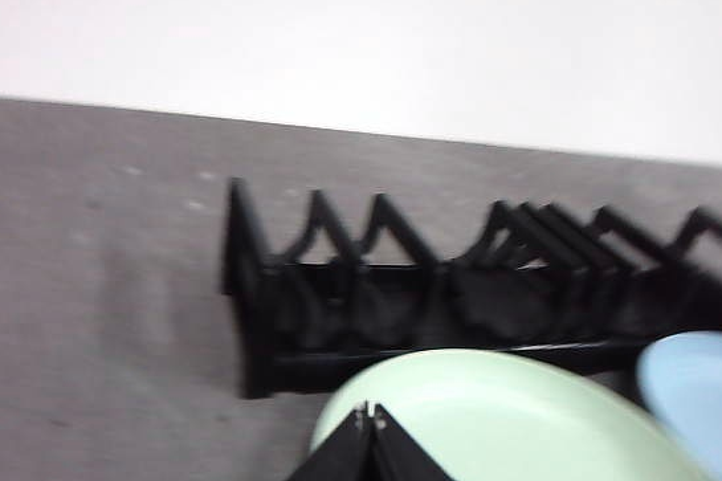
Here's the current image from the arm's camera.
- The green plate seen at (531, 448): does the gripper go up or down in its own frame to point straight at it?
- It's down in the gripper's frame.
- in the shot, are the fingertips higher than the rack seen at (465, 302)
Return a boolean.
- False.
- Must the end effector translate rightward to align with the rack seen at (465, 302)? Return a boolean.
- true
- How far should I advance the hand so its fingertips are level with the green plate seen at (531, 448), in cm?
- About 16.7 cm along the axis.
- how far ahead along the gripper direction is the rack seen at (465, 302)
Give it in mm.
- Still 290 mm.
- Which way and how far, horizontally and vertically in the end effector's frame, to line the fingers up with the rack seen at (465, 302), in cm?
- Shift 6.9 cm to the right and 7.9 cm down.
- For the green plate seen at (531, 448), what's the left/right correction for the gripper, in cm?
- Best guess: 8.9 cm to the right.
